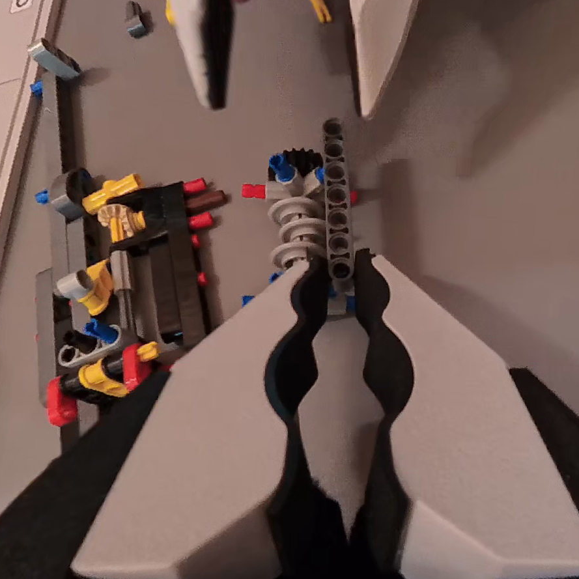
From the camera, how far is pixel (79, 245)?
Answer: 8.2 inches.
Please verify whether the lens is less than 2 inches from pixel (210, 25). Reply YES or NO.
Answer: NO.
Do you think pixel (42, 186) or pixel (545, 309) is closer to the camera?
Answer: Pixel (545, 309).
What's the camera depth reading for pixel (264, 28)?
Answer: 9.3 inches.
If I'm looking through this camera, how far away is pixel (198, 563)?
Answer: 2.5 inches.
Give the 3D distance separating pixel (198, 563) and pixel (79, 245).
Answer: 6.6 inches.
